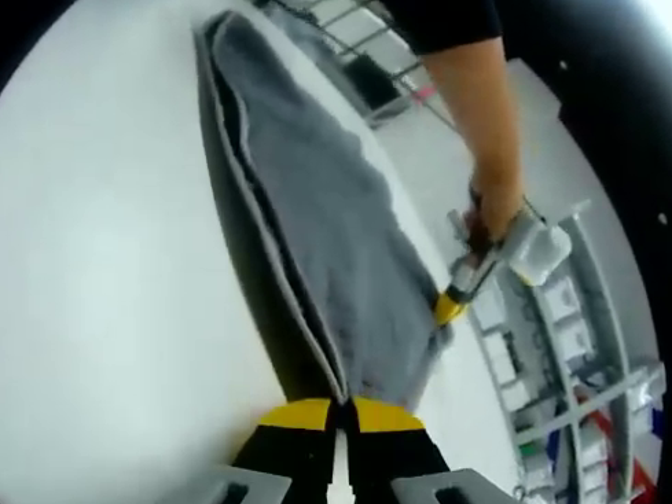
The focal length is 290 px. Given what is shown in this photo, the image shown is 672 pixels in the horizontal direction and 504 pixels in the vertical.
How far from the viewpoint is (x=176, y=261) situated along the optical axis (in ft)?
0.300

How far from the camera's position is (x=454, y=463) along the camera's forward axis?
0.204 meters

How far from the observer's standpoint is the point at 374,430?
8.0cm

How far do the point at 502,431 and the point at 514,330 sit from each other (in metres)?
2.015

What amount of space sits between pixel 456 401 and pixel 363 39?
4.900 meters

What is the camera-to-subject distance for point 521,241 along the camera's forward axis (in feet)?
0.896

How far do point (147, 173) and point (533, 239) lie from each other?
33.7 cm

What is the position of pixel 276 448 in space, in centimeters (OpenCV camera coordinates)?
(-1.7, 5.5, 6.7)

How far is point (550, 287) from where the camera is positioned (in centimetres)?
169.4

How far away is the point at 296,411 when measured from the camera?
89 mm

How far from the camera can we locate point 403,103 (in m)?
2.609

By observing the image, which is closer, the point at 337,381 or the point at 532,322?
the point at 337,381

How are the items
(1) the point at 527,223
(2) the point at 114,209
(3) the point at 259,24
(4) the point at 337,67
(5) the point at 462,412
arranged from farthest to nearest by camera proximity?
(4) the point at 337,67 → (3) the point at 259,24 → (5) the point at 462,412 → (1) the point at 527,223 → (2) the point at 114,209

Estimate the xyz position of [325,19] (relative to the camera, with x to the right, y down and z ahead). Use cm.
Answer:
(-19.2, -413.3, 394.3)

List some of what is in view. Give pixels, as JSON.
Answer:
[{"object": "towel", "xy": [316, 219]}]

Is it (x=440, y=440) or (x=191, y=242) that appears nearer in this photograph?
(x=191, y=242)

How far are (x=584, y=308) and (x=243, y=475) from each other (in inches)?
121.74

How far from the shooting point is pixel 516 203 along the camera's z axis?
282mm
